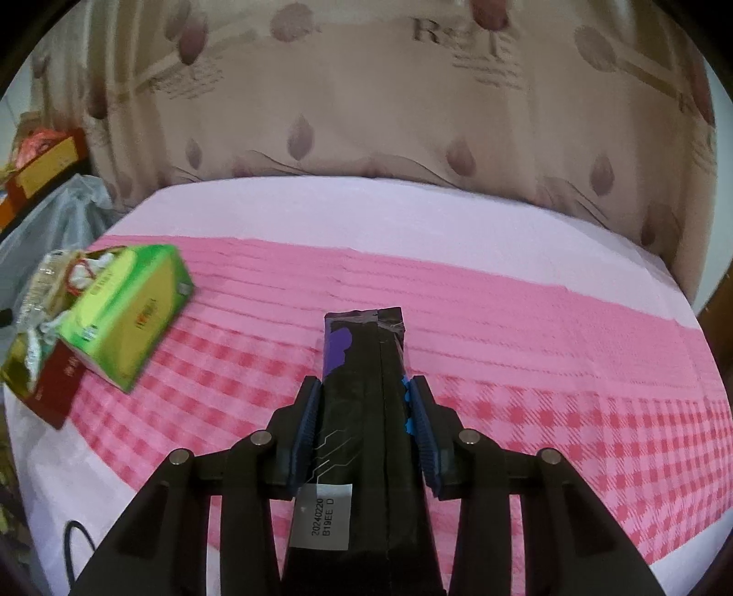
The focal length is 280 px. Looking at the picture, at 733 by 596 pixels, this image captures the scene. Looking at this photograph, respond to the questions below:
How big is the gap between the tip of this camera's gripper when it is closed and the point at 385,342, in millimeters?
25

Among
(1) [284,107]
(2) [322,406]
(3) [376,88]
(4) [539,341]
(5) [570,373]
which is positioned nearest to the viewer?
(2) [322,406]

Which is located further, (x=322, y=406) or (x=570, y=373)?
(x=570, y=373)

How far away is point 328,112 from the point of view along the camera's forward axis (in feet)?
1.26

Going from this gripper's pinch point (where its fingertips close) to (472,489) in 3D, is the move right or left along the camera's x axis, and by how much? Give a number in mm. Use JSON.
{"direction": "right", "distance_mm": 25}

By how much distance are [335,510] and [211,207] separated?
1.604 ft

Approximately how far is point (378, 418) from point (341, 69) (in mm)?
478

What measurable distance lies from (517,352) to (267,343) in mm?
202

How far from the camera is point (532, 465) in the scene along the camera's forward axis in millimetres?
66

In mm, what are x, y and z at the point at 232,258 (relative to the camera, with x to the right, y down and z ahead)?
(-154, -61, 299)

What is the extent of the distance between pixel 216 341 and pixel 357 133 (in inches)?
15.19

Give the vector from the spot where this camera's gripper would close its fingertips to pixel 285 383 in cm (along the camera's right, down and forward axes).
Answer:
(-5.7, 1.5, 6.2)

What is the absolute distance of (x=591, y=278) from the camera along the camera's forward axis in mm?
270

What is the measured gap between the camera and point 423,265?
28.2cm

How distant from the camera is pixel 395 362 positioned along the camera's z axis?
0.411 feet

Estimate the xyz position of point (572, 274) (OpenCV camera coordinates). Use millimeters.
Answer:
(251, -44, 273)

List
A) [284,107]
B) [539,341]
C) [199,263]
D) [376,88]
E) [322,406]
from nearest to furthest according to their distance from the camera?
[322,406], [539,341], [199,263], [376,88], [284,107]

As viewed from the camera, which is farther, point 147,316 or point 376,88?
point 376,88

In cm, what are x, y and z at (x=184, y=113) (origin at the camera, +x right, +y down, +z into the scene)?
(-39.3, -43.1, 40.9)

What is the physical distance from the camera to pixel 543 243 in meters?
0.32

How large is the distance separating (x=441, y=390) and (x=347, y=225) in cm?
23.4

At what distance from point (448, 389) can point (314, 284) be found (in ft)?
0.51

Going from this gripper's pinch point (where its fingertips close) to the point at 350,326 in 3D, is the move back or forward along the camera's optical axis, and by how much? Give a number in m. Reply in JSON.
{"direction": "forward", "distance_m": 0.019}

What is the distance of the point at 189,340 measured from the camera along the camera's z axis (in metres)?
0.22

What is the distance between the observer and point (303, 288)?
0.856 feet

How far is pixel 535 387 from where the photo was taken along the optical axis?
7.13 inches

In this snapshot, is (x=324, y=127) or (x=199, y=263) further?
(x=324, y=127)
